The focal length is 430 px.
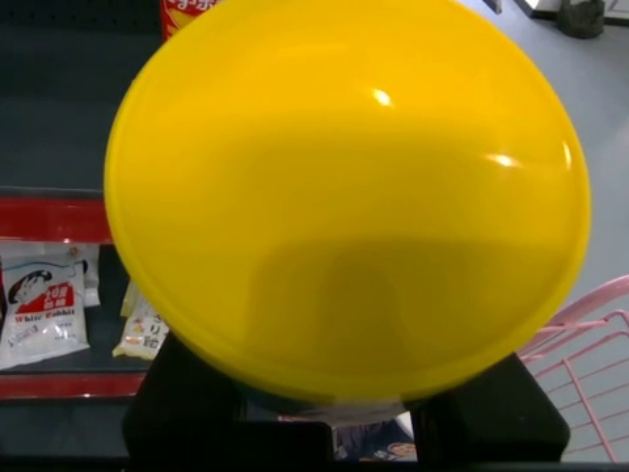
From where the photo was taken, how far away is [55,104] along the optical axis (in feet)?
1.372

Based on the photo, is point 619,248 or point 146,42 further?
point 619,248

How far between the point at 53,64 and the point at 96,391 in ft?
1.587

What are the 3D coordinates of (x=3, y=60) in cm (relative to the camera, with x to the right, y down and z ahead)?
(-34.4, -19.4, 45.3)

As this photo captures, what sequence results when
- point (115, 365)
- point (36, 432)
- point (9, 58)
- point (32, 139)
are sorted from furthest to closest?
point (36, 432) > point (115, 365) > point (9, 58) > point (32, 139)

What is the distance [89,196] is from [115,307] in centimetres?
42.5

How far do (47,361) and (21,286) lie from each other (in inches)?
5.08

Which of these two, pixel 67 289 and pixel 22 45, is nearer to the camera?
pixel 22 45

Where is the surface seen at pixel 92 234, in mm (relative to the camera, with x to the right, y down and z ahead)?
(-188, -1, 351)

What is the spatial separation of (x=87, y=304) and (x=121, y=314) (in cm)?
5.6

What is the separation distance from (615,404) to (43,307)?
5.045 ft

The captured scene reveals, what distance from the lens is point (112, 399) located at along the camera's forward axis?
0.964m

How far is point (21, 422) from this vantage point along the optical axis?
91.2 centimetres

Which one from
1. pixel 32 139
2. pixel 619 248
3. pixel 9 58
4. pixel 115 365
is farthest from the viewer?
pixel 619 248

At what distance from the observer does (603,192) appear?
201.9 centimetres

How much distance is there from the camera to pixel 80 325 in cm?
66.7

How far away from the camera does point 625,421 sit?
1.316 m

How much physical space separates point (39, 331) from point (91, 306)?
3.26 inches

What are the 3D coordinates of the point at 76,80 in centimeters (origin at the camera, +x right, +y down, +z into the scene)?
(-25.8, -16.8, 45.1)

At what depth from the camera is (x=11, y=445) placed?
0.891 m

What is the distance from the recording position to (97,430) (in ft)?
3.035

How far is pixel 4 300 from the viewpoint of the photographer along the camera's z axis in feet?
2.167

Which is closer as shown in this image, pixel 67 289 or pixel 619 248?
pixel 67 289
